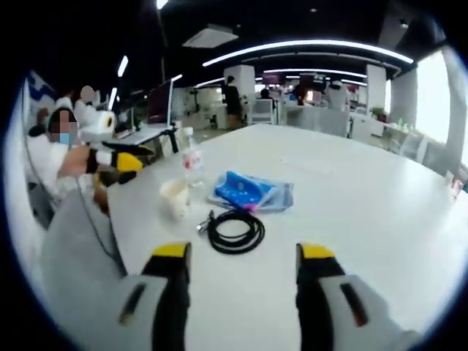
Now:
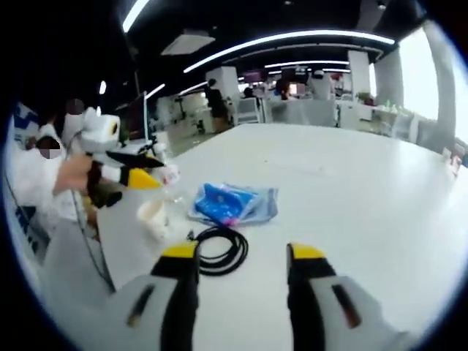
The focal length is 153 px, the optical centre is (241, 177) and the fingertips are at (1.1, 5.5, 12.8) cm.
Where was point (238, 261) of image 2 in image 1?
[255, 242]
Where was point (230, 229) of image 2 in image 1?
[249, 214]
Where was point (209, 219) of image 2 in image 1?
[228, 203]
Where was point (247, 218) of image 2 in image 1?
[265, 205]
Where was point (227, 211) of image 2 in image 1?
[247, 197]
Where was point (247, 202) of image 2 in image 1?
[267, 191]
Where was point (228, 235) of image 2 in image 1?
[246, 219]
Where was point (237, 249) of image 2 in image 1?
[254, 232]
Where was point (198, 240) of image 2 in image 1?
[217, 221]
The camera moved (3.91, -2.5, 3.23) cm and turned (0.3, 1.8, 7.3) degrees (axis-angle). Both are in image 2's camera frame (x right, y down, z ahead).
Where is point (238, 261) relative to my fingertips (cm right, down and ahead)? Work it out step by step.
Match in image 1: (255, 242)
Lens distortion: too large to triangulate
Depth ≈ 23.2 cm
Right of the camera ≈ -0.5 cm
Down from the camera ≈ 14.3 cm
Offset = (right, down, depth) − fingertips = (-0.5, 14.3, 23.2) − (1.1, 5.5, 12.8) = (-1.6, 8.8, 10.4) cm
Between the fingers? no
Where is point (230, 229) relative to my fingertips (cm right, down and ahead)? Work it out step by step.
Match in image 1: (249, 214)
Lens distortion: small
With the camera's turn undone = (249, 214) rotated by (-0.3, -1.8, -7.3) degrees = (249, 214)
Disparity in x = 249 − 230 = 19 px
Pixels from centre = 249 − 241 = 8 px
Depth = (focal length × move right − pixels from centre × move ahead) / disparity = (153 × 3.91 − 8 × 3.23) / 19 = (598.23 − 25.84) / 19 = 572.39 / 19 = 30.1 cm
Right of the camera ≈ -2.1 cm
Down from the camera ≈ 10.6 cm
Offset = (right, down, depth) − fingertips = (-2.1, 10.6, 30.1) − (1.1, 5.5, 12.8) = (-3.2, 5.1, 17.3) cm
Between the fingers? no
